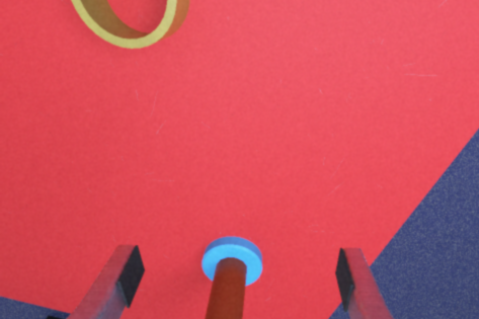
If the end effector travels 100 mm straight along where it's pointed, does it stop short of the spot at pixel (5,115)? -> yes
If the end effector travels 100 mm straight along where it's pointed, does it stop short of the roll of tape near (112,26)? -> yes
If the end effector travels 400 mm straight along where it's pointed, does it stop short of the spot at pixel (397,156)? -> no
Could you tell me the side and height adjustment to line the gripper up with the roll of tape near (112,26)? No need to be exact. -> left 132 mm, up 64 mm
